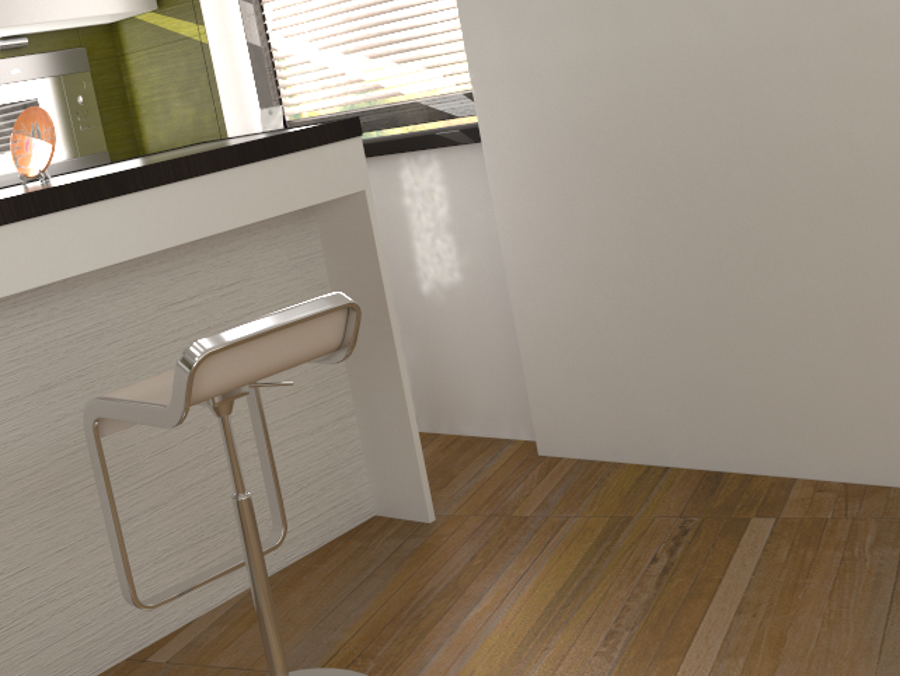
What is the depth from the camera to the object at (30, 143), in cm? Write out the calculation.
Opposite edges: (36, 105), (27, 180)
Physical size across the view ≈ 19.3 cm
Apparent size = √((36 − 27)² + (180 − 105)²) = 76 px
Focal length ≈ 1240 px
Depth = focal length × physical size ÷ apparent size = 1240 × 19.3 ÷ 76 = 314.9 cm
